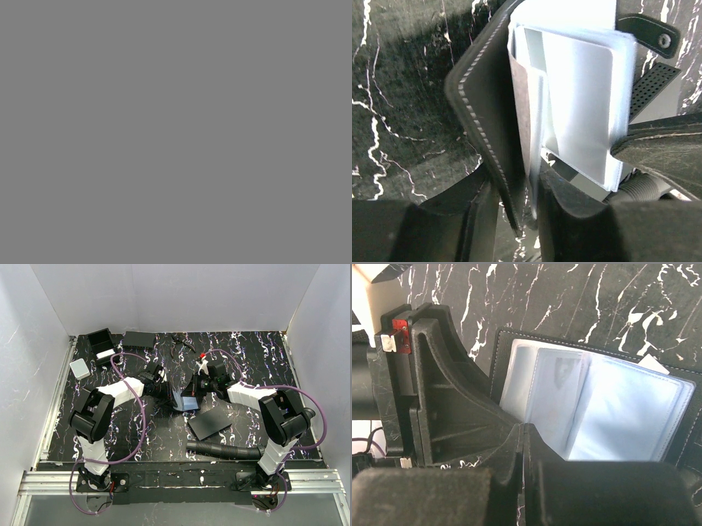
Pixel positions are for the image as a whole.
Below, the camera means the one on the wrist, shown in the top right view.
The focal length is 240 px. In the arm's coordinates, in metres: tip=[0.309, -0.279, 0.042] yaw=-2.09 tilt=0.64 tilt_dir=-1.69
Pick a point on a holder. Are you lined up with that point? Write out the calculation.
Holder: at (480, 105)
Going straight down, the gripper lands at: (493, 135)
Error right in the picture: about -0.032 m
Error up in the picture: about 0.064 m
Picture right, in the arm's axes = (cos(yaw), sin(yaw)) = (cos(-2.09), sin(-2.09)) = (-0.496, -0.868)
Picture up, in the arm's axes = (-sin(yaw), cos(yaw)) = (0.868, -0.496)
Move = error right * picture right + error up * picture up = -0.032 * (-0.496, -0.868) + 0.064 * (0.868, -0.496) = (0.071, -0.004) m
Target = tip + move = (0.309, -0.279) + (0.071, -0.004) = (0.380, -0.283) m
Distance to move = sqrt(0.071^2 + (-0.004)^2) = 0.071 m
Lined up (within 0.02 m)? 0.071 >= 0.02, so no
